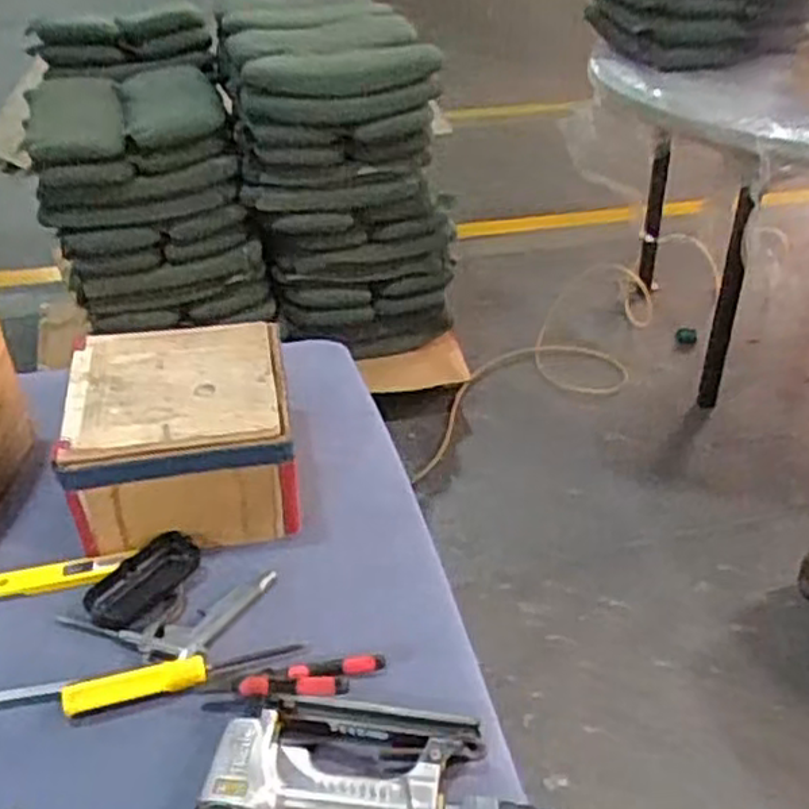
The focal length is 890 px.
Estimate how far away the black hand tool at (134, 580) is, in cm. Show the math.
Opposite edges: (89, 622), (197, 545)
Real size across the view ≈ 12.5 cm
Size in the image = sqrt((197 - 89)^2 + (622 - 545)^2) = 133 px
Distance = focal length * real size / size in the image = 890 * 12.5 / 133 = 83.6 cm
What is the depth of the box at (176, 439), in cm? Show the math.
Opposite edges: (51, 456), (294, 456)
Real size across the view ≈ 25.1 cm
Size in the image = 294 - 51 = 243 px
Distance = focal length * real size / size in the image = 890 * 25.1 / 243 = 91.9 cm
